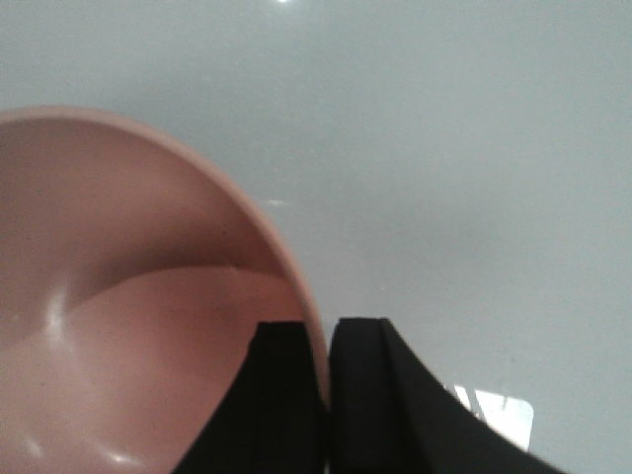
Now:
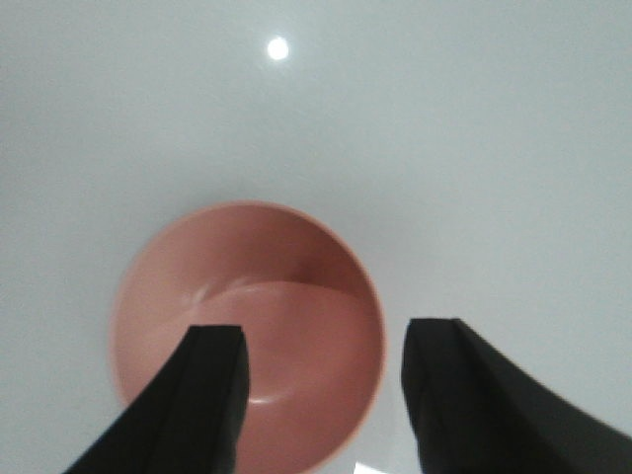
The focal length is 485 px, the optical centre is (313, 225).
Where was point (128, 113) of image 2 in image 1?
[35, 80]
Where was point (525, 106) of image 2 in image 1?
out of view
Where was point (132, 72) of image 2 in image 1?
[32, 27]
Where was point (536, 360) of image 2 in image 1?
[615, 320]
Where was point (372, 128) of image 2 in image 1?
[344, 38]
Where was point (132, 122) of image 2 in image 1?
[42, 91]
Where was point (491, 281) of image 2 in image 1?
[537, 221]
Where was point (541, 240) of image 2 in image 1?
[604, 151]
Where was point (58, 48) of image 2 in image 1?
out of view
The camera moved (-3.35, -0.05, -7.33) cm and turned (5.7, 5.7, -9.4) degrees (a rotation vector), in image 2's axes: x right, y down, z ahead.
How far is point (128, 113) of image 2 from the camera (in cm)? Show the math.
Same point in image 1: (35, 80)
Lens distortion: small
With the camera's turn undone = (35, 80) rotated by (-5.7, -5.7, 9.4) degrees = (2, 76)
Shift in x = 2 - 128 = -126 px
Pixels from centre = 2 - 313 = -311 px
Depth = (focal length · move right - pixels from centre · move ahead) / shift = (485 · (-3.35) - (-311) · (-7.33)) / (-126) = (-1624.75 - 2279.63) / (-126) = -3904.38 / (-126) = 31.0 cm
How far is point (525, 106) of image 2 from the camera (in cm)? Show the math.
Same point in image 1: out of view, so can't triangulate
Depth by eye ≈ 30.1 cm
